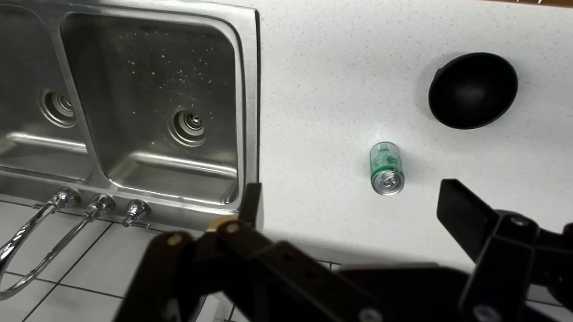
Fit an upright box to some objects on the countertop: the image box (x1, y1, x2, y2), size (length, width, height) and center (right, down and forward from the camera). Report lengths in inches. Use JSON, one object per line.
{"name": "black bowl", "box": [428, 53, 518, 129], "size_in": [4.8, 4.7, 2.2], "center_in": [11.5, -4.6, 20.6]}
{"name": "green soda can", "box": [370, 142, 405, 195], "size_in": [2.3, 2.1, 4.0], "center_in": [7.2, 0.2, 23.6]}

